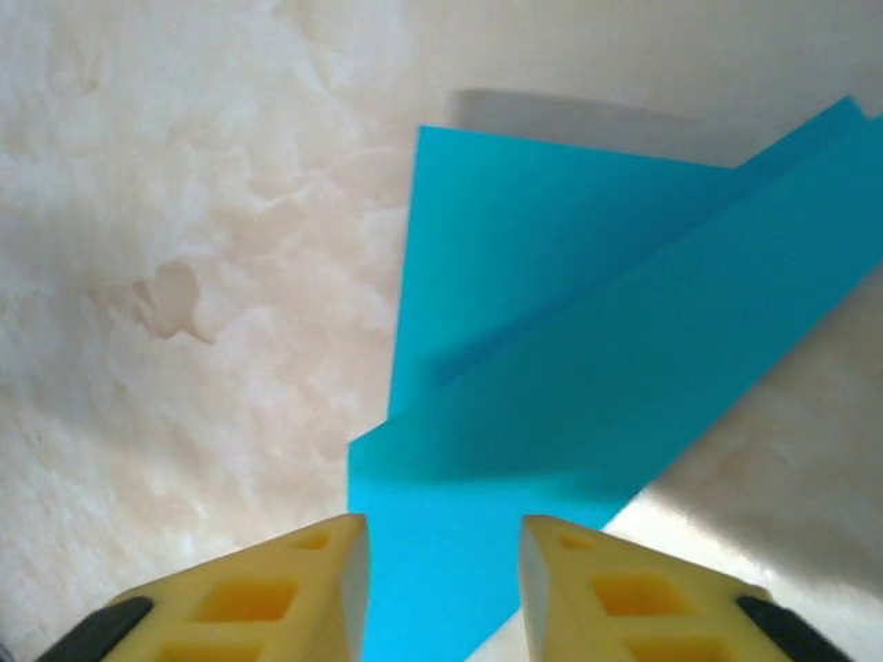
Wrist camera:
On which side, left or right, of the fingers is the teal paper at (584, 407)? From what I can see, right.
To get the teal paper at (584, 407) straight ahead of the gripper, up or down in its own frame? It's up.
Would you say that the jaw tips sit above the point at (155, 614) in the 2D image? Yes.
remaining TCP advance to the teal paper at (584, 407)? 7 mm more.
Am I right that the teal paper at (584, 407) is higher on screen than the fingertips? Yes.
